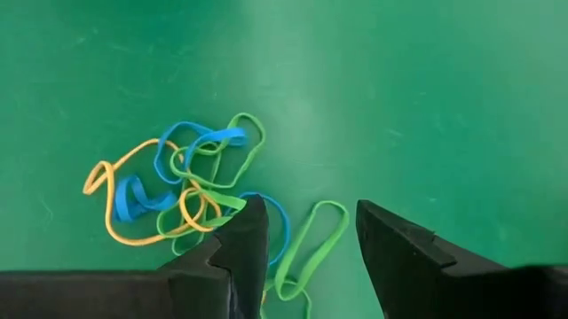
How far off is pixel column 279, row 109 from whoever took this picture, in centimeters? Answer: Close to 21 centimeters.
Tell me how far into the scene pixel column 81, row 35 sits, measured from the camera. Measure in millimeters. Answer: Roughly 192 millimeters.
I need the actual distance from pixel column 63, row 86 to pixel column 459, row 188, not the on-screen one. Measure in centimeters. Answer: They're about 30 centimeters apart.
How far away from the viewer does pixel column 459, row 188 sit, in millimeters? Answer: Around 230 millimeters.
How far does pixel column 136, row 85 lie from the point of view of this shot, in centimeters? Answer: Approximately 20 centimeters.
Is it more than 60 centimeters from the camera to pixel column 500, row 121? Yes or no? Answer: No.
